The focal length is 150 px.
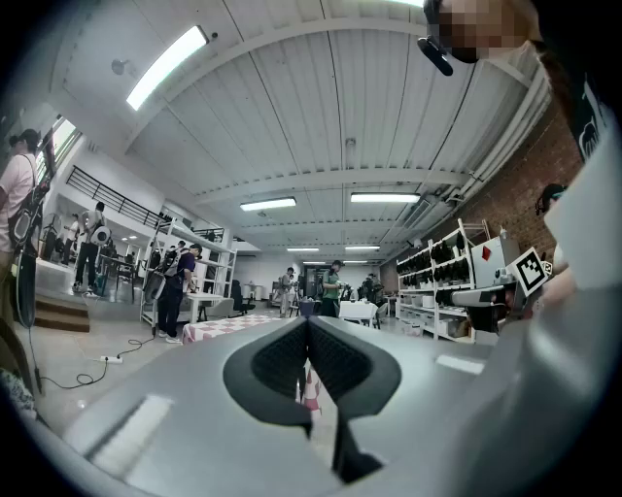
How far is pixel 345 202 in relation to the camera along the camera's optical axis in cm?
321.6

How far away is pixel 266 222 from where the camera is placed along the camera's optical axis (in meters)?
4.494

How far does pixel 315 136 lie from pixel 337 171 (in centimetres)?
74.1

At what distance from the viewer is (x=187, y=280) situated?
5.788 ft

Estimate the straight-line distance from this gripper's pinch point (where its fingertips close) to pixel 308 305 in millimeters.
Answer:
4127

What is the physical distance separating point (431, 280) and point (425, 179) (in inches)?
79.01

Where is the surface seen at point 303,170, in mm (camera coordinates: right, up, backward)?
(-45, 1275, -2351)

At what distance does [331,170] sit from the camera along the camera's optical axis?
2.310 m

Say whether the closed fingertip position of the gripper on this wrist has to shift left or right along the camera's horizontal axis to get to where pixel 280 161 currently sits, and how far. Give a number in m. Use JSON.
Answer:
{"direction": "left", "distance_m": 0.431}

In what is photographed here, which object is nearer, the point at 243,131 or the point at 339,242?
the point at 243,131

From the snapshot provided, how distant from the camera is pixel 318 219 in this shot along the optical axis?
4134 millimetres

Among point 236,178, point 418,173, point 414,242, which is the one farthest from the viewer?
point 414,242

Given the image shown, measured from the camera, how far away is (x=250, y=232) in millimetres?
4802

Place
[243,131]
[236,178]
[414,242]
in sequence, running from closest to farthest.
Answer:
[243,131]
[236,178]
[414,242]

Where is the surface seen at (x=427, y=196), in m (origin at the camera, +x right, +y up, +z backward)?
(2.467, 0.981, -2.412)

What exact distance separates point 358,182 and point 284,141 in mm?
1524

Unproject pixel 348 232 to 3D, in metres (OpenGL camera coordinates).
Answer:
(1.397, 0.399, -4.742)

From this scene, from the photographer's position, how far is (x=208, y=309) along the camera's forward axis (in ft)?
5.681

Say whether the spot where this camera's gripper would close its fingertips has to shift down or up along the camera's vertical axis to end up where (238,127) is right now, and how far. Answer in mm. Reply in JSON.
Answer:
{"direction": "up", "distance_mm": 1630}

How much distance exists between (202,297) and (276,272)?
3.516 m

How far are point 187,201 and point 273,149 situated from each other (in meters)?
2.581

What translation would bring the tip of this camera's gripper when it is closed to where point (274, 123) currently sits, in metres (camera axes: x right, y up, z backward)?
(-0.415, 1.606, -1.430)

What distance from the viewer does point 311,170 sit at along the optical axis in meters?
2.343

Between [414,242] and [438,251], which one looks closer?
[438,251]

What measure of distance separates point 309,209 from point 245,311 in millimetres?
3250

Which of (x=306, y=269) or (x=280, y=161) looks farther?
(x=306, y=269)

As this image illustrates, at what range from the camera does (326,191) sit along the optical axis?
2898 millimetres
